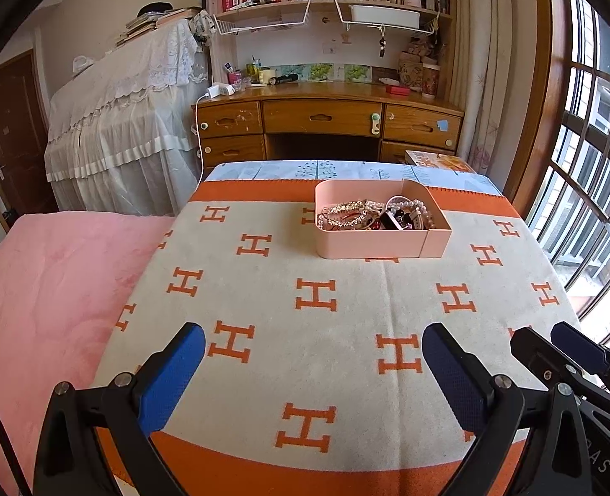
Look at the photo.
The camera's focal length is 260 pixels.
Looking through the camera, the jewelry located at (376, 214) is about 36 centimeters away.
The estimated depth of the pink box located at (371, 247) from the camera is 32 centimeters.
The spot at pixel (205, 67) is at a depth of 105 centimeters.
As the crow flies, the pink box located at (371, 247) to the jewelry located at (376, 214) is 7 centimeters.
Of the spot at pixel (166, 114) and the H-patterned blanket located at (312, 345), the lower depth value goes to the H-patterned blanket located at (312, 345).
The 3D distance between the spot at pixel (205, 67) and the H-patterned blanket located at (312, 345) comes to 143 centimeters.
